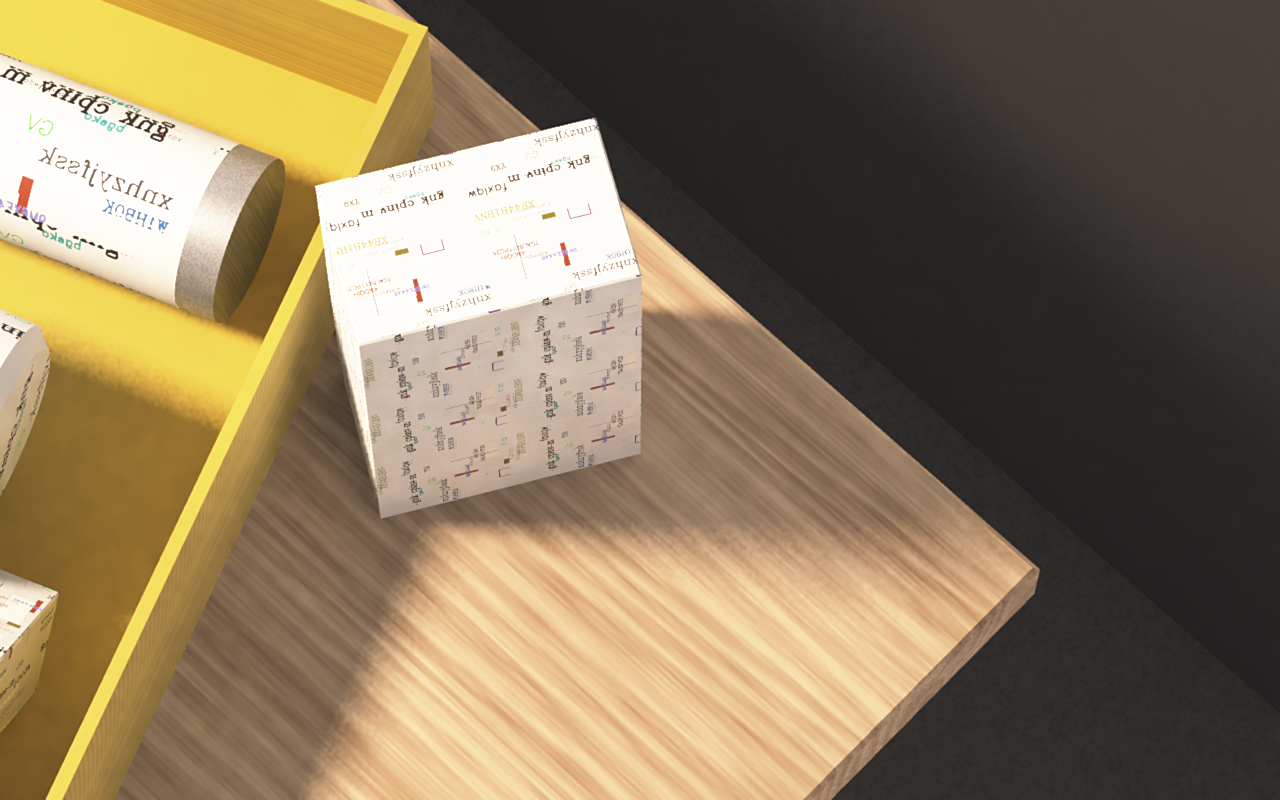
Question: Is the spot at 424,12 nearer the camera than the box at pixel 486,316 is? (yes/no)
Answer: no

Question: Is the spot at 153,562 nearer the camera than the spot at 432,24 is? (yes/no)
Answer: yes

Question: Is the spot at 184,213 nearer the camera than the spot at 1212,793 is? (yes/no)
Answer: yes

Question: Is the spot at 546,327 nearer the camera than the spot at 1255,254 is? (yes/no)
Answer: yes

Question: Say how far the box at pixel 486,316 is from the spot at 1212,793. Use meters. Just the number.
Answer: 0.94

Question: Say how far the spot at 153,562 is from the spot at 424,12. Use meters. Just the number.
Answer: 0.91

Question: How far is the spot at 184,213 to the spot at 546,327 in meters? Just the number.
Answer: 0.17

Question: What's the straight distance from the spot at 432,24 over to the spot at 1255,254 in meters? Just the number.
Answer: 0.66

